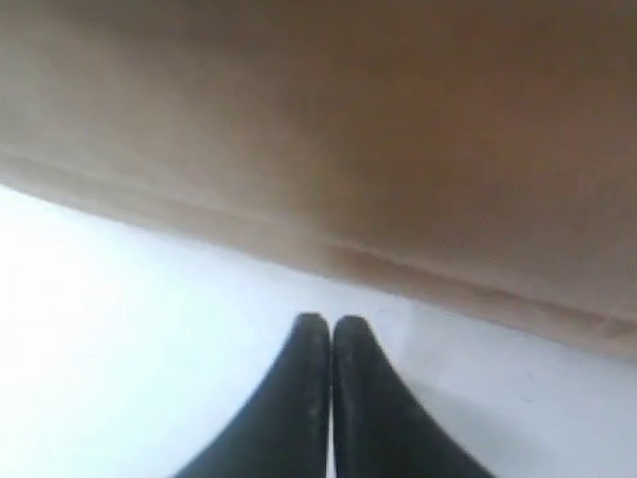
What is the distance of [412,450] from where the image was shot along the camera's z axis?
0.08m

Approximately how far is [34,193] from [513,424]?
13.9 cm

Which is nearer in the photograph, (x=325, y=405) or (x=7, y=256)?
(x=325, y=405)

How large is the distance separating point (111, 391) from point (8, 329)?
0.03 m

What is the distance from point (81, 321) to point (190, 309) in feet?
0.10

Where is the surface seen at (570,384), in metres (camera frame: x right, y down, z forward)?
(0.064, 0.037, 0.162)

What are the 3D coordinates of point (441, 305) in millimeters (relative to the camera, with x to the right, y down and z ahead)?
(32, 17, 166)

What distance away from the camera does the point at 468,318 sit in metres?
0.17

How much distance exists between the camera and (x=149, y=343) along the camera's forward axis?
171 mm

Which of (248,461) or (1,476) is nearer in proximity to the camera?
(248,461)

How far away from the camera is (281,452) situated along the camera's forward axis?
7.5 cm

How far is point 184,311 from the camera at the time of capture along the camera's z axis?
0.17 m

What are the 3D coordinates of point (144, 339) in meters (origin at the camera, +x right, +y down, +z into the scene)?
(-0.046, 0.026, 0.171)

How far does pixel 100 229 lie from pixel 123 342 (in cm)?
3.2

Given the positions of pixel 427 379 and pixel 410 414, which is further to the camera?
pixel 427 379

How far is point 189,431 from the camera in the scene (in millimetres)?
167

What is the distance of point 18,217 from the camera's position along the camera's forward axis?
0.18 m

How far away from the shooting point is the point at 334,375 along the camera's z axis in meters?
0.10

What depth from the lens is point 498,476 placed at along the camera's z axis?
0.16 m

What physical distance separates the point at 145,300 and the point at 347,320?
3.08 inches

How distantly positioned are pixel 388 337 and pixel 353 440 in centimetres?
8.9
